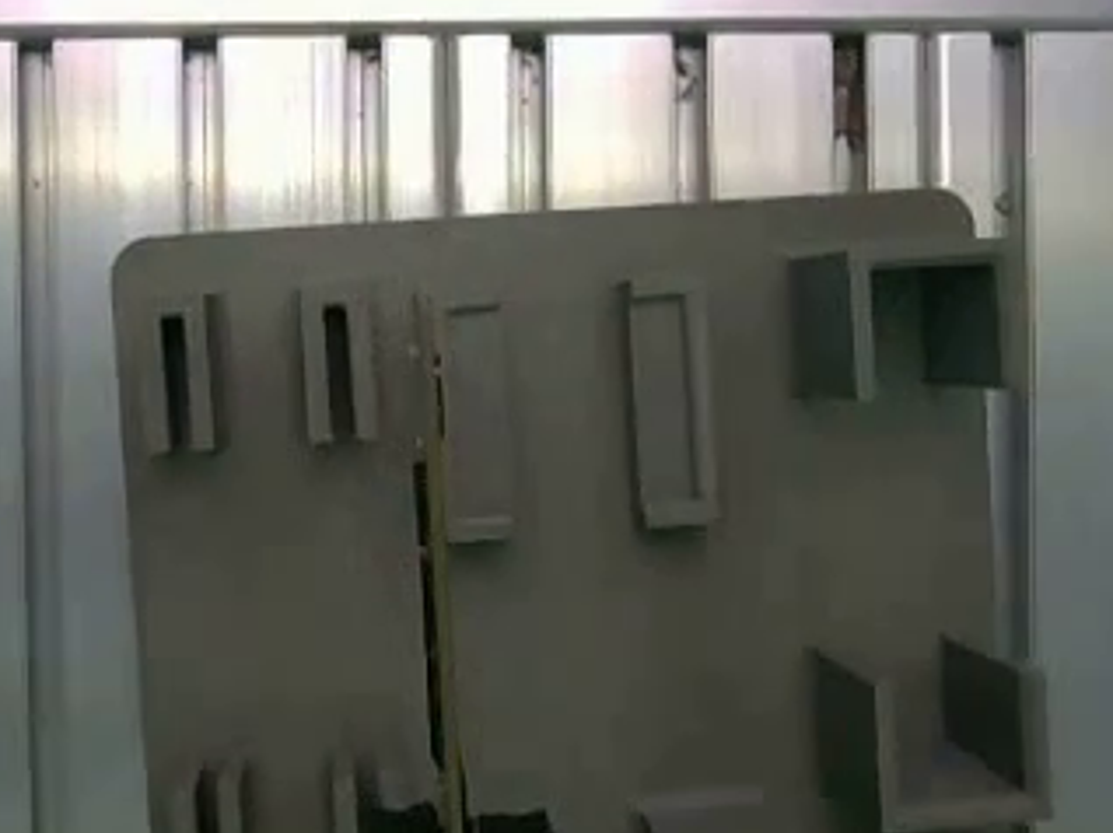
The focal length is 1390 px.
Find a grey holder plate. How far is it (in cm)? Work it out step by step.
Location: (726, 498)
Edges: (140, 651), (992, 598)
Size in the image = √((992 − 140)² + (651 − 598)²) = 854 px
Actual size ≈ 20.5 cm
Distance = focal length × actual size ÷ size in the image = 1390 × 20.5 ÷ 854 = 33.4 cm
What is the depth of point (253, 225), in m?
0.336
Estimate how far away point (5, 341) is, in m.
0.335
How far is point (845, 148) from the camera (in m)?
0.344
